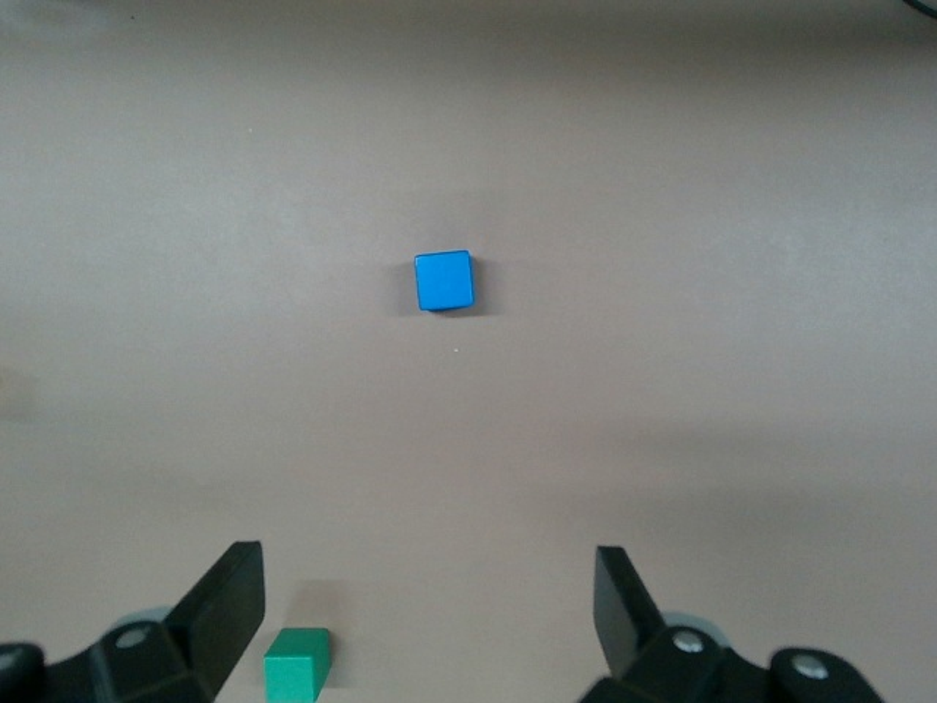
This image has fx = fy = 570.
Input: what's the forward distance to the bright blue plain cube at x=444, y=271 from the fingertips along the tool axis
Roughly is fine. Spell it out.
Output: three hundred fifty-five millimetres
